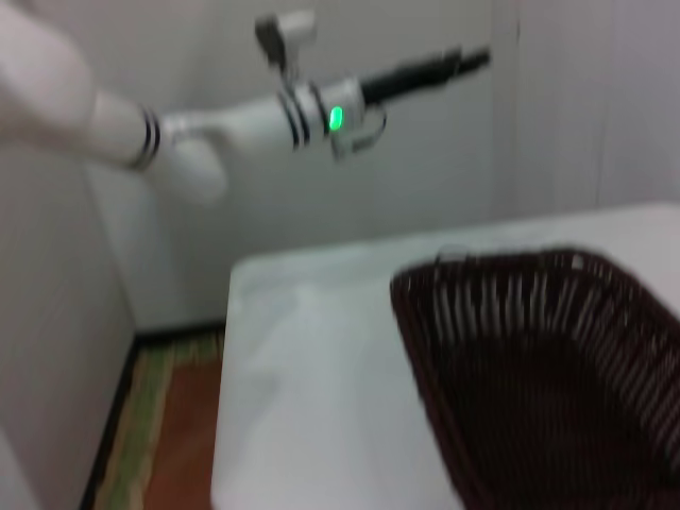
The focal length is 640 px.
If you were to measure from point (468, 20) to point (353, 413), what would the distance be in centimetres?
114.6

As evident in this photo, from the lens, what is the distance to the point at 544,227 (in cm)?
82.5

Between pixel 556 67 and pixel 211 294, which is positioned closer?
pixel 556 67

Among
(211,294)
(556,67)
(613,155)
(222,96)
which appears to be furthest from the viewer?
(211,294)

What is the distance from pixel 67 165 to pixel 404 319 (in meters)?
1.265

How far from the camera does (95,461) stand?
148.3 cm

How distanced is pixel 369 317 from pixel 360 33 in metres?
0.932

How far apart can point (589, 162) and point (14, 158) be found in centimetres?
108.2

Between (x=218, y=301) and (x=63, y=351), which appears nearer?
(x=63, y=351)

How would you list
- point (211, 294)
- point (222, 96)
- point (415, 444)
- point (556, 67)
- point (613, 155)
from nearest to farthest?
point (415, 444) < point (613, 155) < point (556, 67) < point (222, 96) < point (211, 294)

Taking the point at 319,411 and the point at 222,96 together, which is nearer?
the point at 319,411

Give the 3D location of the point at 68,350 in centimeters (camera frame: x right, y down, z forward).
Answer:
(-60.7, 20.4, 141.4)

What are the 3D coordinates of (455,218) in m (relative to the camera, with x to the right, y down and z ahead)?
(0.299, -0.106, 1.781)

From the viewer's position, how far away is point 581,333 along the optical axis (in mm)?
581

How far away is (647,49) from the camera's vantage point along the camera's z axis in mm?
845

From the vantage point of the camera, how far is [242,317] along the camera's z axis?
27.59 inches

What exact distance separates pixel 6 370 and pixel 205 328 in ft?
2.605

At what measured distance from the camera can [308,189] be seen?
170.6 cm

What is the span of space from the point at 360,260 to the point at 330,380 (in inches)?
9.02

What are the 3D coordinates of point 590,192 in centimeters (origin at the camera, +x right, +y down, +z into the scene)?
(41.9, -11.0, 111.9)

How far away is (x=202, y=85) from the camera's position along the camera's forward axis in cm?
149.2

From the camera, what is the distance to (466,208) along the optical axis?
70.11 inches

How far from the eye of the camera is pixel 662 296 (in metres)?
0.666
